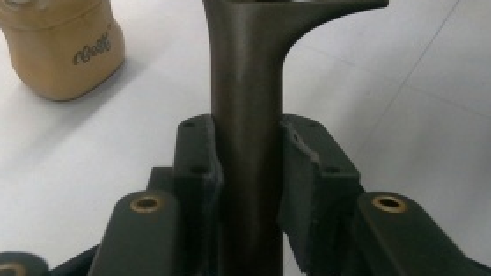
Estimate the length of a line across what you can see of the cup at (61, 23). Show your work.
True span ≈ 7.5 cm
Edge pixels: (8, 46), (110, 3)
Span in pixels = √((110 − 8)² + (46 − 3)²) = 111 px
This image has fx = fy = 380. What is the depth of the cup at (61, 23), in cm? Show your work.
Depth = focal length × true span ÷ span in pixels = 380 × 7.5 ÷ 111 = 25.7 cm
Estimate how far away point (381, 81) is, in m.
0.29
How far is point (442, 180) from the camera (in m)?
0.24
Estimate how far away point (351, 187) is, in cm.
8.4
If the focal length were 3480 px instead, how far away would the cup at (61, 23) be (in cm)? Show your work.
Depth = focal length × true span ÷ span in pixels = 3480 × 7.5 ÷ 111 = 235.1 cm
